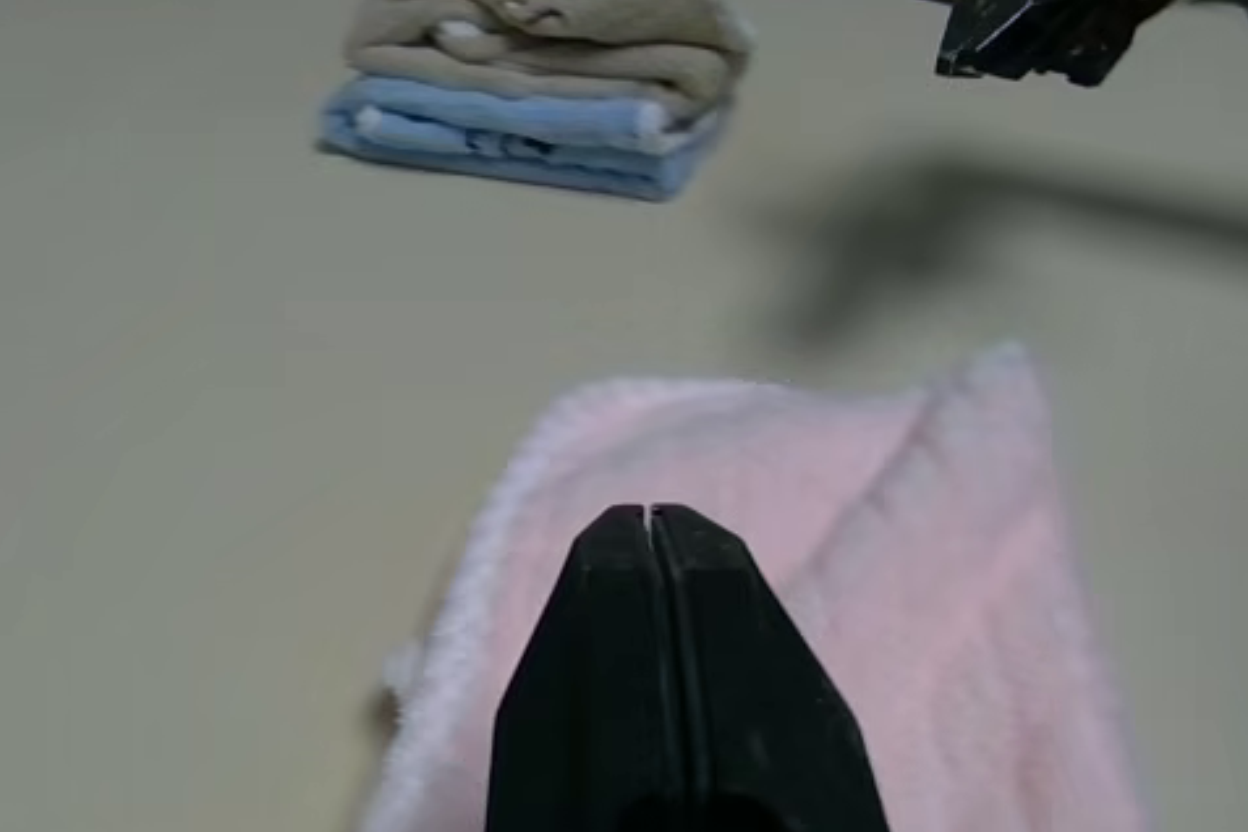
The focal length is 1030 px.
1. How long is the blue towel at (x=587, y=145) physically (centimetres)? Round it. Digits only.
17
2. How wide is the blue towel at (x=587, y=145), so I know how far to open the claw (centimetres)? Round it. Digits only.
3
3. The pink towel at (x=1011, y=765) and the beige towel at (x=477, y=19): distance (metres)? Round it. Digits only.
0.38
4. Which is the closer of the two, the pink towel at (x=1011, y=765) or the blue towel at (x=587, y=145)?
pink towel
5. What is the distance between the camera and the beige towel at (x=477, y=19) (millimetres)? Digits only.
443
